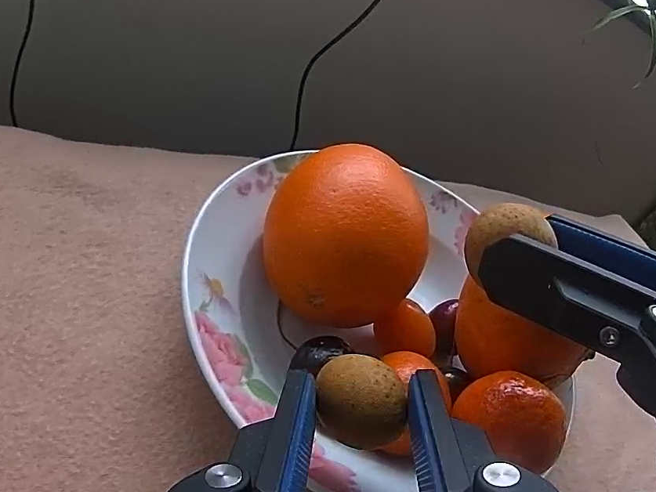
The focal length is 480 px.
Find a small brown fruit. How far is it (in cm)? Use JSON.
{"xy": [361, 398], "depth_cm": 11.9}
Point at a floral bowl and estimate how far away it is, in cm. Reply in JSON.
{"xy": [215, 280], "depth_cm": 16.8}
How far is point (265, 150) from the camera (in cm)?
41.5
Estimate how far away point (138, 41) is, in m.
0.30
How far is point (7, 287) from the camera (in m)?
0.15
